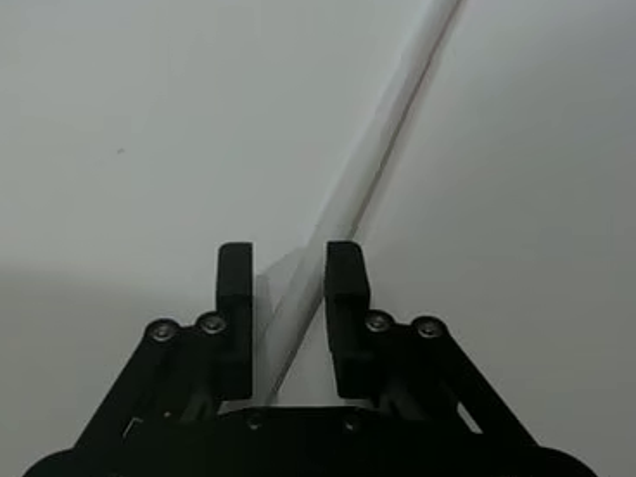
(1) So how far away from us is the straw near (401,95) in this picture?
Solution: That's 8.9in.
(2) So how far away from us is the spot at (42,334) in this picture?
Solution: That's 6.8in.
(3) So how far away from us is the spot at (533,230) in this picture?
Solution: That's 8.0in.
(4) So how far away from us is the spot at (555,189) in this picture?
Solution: That's 8.4in.
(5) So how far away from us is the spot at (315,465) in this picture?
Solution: That's 4.5in.
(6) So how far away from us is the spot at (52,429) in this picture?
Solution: That's 6.4in.
